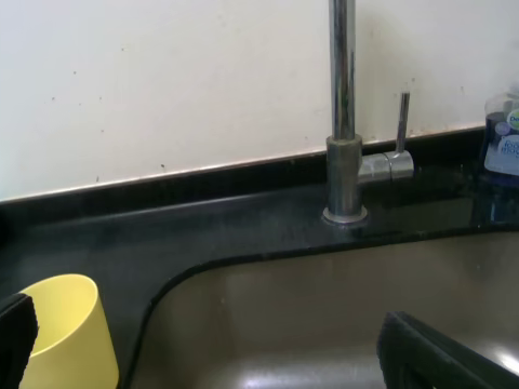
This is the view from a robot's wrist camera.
> how far from the chrome faucet @ [342, 129] are the gripper tips right now
[meters] Just the number.
0.340
> The thin upright lever @ [402, 113] within 0.6 meters of the fingers' ends? Return a boolean.
True
